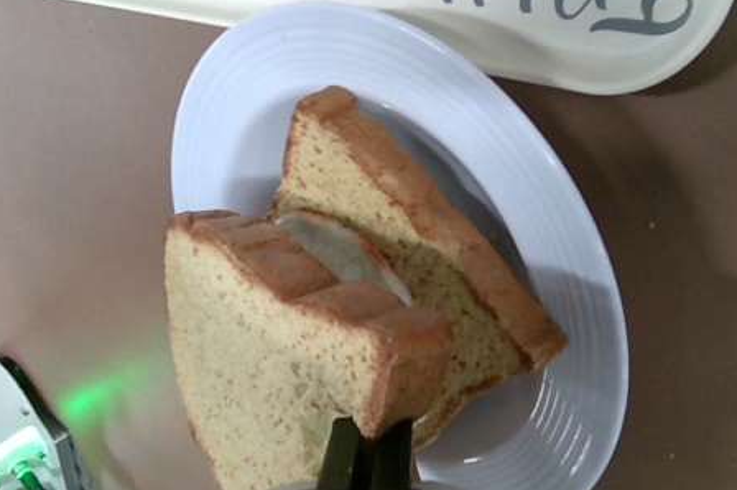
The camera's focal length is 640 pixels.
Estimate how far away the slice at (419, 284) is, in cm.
20.9
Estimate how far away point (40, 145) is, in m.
0.459
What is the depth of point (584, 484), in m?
0.209
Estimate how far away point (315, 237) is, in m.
0.228
